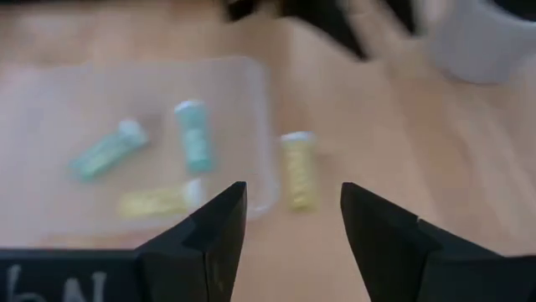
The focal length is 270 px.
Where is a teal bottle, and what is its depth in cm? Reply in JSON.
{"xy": [193, 136], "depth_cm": 26.0}
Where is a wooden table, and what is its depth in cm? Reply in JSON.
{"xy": [402, 143], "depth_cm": 25.9}
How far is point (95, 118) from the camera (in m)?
0.268
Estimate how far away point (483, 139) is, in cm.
26.2
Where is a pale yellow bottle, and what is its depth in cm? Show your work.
Position in the image: (299, 170)
Opposite edges: (297, 132), (302, 211)
Apparent span = √((302 - 297)² + (211 - 132)²) = 79 px
True span ≈ 7.5 cm
Depth = focal length × true span / apparent span = 270 × 7.5 / 79 = 25.6 cm
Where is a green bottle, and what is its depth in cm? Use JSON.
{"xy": [105, 149], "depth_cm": 25.1}
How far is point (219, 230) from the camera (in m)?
0.070
